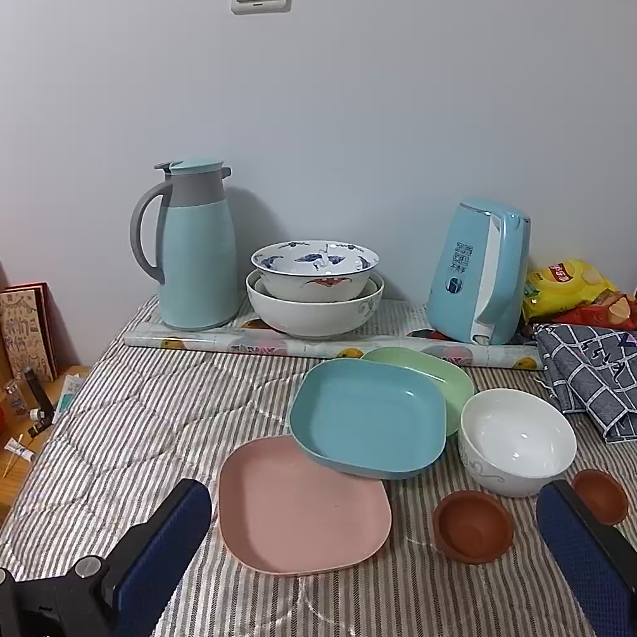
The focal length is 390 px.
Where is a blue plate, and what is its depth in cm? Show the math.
Location: (365, 418)
Endpoints: (293, 403), (444, 434)
Apparent size = √((444 - 293)² + (434 - 403)²) = 154 px
True size ≈ 14.3 cm
Distance from the camera = focal length · true size / apparent size = 390 · 14.3 / 154 = 36.2 cm
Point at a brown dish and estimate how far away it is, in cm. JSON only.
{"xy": [601, 492], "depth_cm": 34.9}
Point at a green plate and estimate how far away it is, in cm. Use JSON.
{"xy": [453, 381], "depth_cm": 47.1}
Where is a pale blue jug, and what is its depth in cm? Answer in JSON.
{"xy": [196, 244], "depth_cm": 46.3}
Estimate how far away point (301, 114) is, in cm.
48.7
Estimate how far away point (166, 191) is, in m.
0.418
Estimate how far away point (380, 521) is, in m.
0.310
